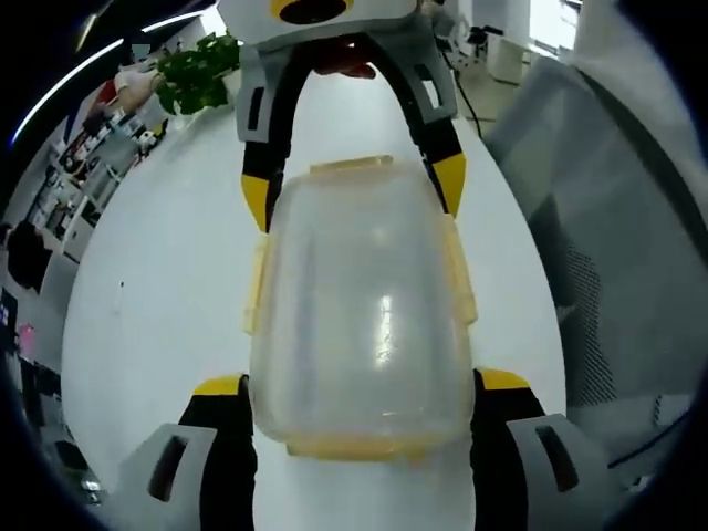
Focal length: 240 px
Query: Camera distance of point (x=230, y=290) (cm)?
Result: approximately 21.2 cm
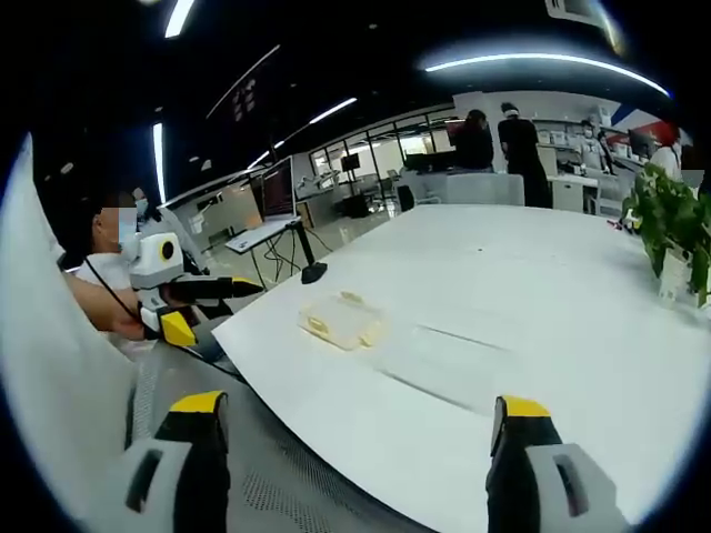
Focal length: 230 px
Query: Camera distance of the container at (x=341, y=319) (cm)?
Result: approximately 45.9 cm
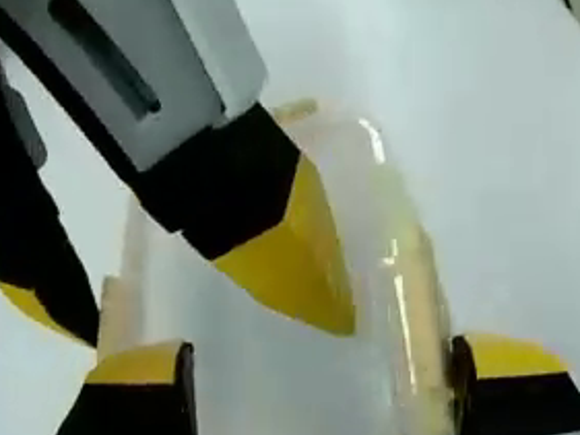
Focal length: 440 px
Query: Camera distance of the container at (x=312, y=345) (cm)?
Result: approximately 20.2 cm
